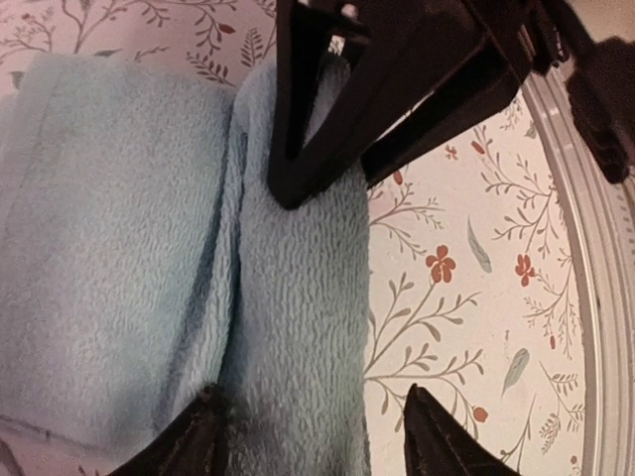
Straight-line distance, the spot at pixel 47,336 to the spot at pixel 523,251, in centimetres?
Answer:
Roughly 23.5 centimetres in a straight line.
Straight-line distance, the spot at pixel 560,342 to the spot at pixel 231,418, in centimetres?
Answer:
Roughly 18.9 centimetres in a straight line.
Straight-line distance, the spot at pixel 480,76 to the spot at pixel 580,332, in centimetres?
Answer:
Roughly 19.3 centimetres in a straight line.
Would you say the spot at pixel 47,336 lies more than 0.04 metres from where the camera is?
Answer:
Yes.
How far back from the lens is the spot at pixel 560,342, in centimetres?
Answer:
Roughly 16.2 centimetres.
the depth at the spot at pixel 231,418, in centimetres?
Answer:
Its depth is about 9.4 centimetres.
